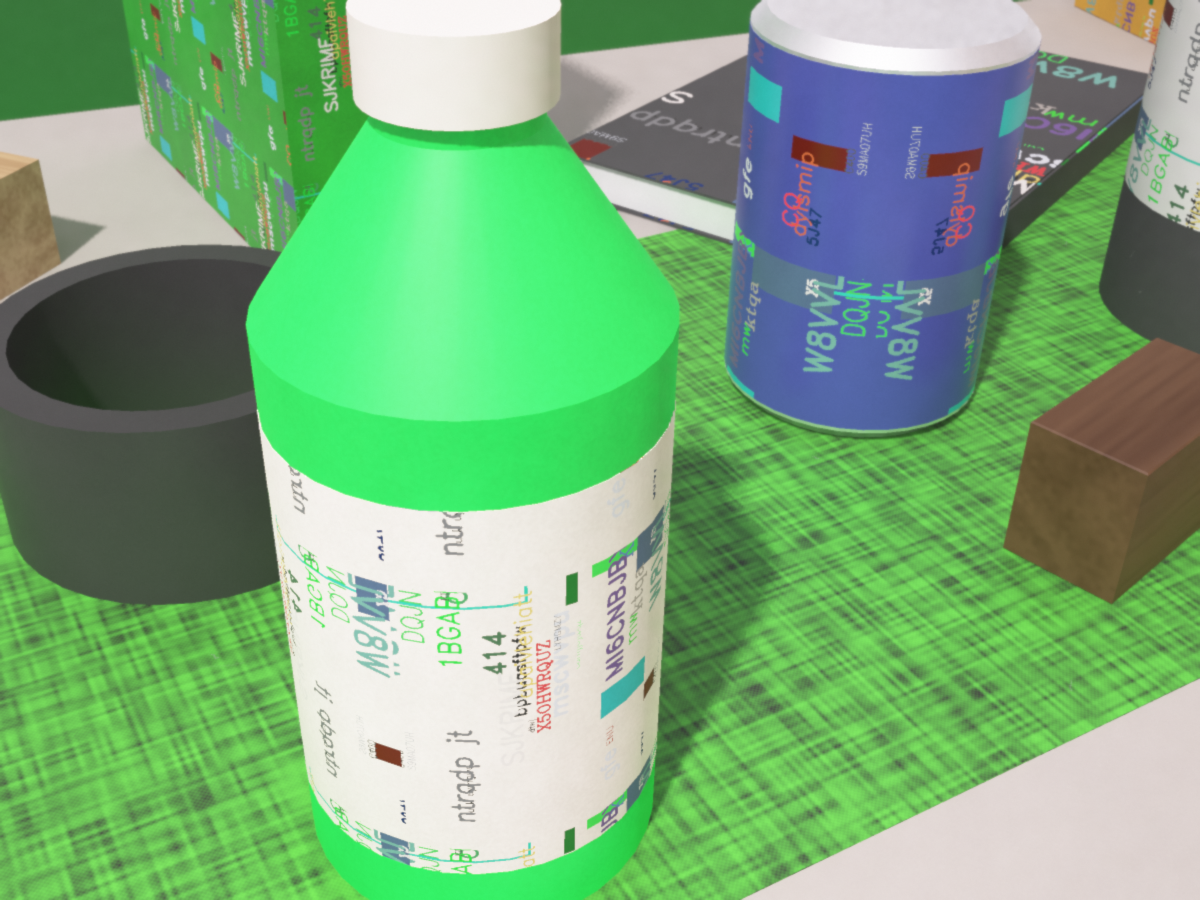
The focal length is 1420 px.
**camera to the block @ (1113, 474) distance pls
I need it in inches. Tell me briefly.**
The camera sees the block @ (1113, 474) at a depth of 12.7 inches.

**The bottle @ (469, 473) is it farther from camera than the can @ (873, 205)? Write 1 for yes and 0 for no.**
0

**I need to know if point (1113, 387) is closer than 28 inches to the camera. Write 1 for yes and 0 for no.**
1

**depth from camera for point (481, 282)
I need it in inches. Tell me briefly.**
The distance between the lens and point (481, 282) is 7.8 inches.

**Out of point (673, 535) and point (517, 860), which one is the farther away? Tell me briefly.**
Between point (673, 535) and point (517, 860), the object deeper in the scene is point (673, 535).

**If I'm looking through this camera, how far away is point (1077, 232) (inches)? Tell me briefly.**
The range from the camera to point (1077, 232) is 20.2 inches.

**Depth reading at point (559, 42) (inches)? Tell me briefly.**
The distance between the lens and point (559, 42) is 7.9 inches.

